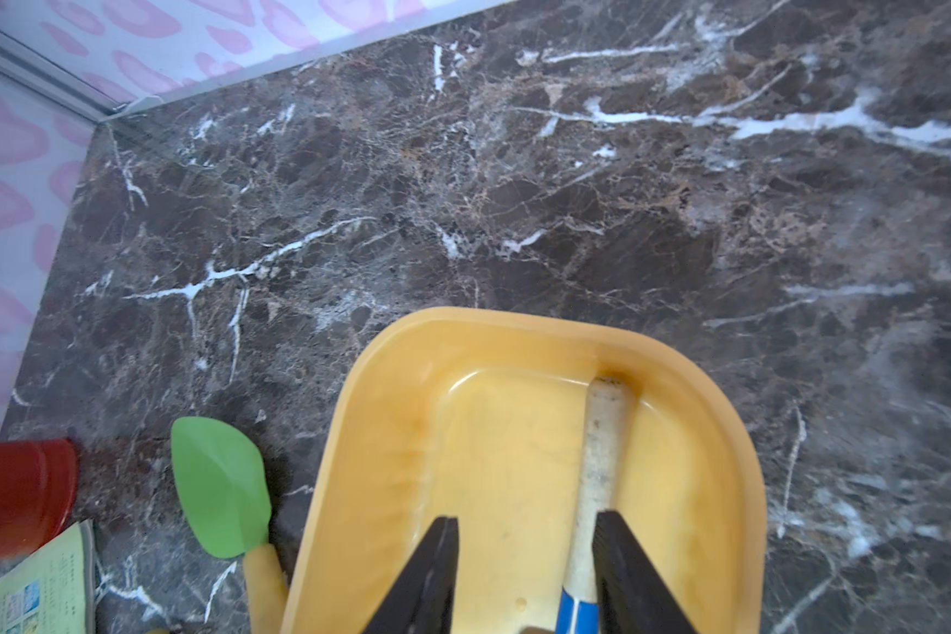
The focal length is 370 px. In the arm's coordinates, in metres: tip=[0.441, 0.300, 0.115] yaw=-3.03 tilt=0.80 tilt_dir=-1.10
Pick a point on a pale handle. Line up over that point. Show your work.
Pale handle: at (603, 442)
Spot straight below the gripper: (578, 498)
Offset right in the picture ≈ 0.012 m
Offset up in the picture ≈ 0.022 m
Picture right, in the arm's axes = (cos(yaw), sin(yaw)) = (cos(-3.03), sin(-3.03)) = (-0.994, -0.111)
Picture up, in the arm's axes = (-sin(yaw), cos(yaw)) = (0.111, -0.994)
Move = offset right * picture right + offset up * picture up = 0.012 * (-0.994, -0.111) + 0.022 * (0.111, -0.994) = (-0.009, -0.023) m
Target = tip + move = (0.441, 0.300) + (-0.009, -0.023) = (0.432, 0.277) m
Distance to move = sqrt((-0.009)^2 + (-0.023)^2) = 0.025 m
Lined up before moving (within 0.02 m)? 0.025 >= 0.02, so no
